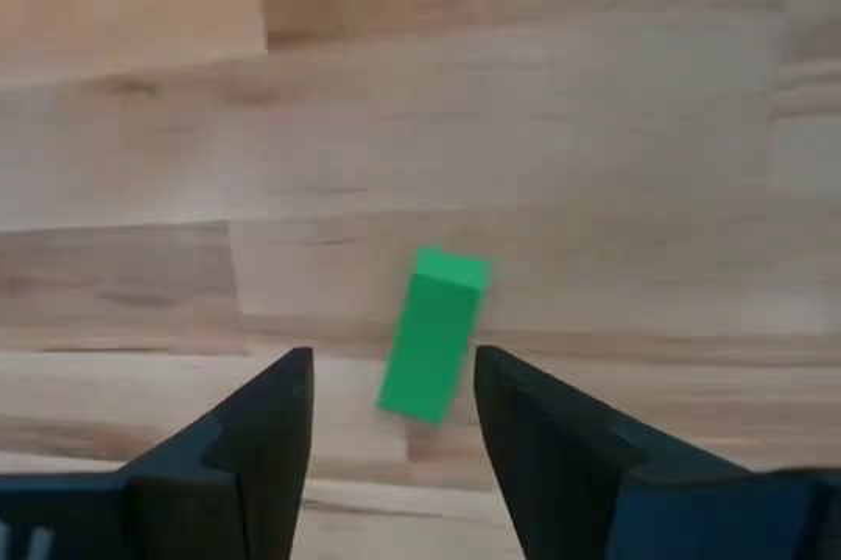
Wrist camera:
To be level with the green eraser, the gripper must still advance 30 millimeters.
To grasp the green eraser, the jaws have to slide right.
